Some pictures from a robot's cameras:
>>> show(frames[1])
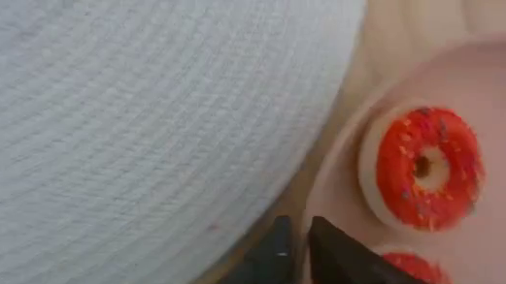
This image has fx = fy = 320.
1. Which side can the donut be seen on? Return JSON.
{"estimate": "right"}
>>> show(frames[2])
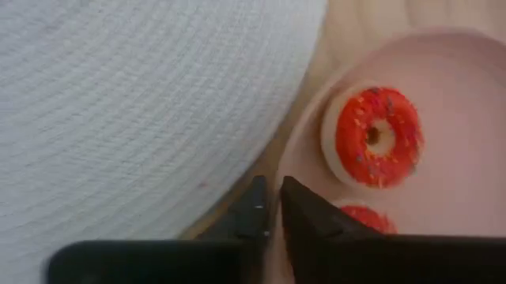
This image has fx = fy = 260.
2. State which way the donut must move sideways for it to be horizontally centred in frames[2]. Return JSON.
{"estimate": "left"}
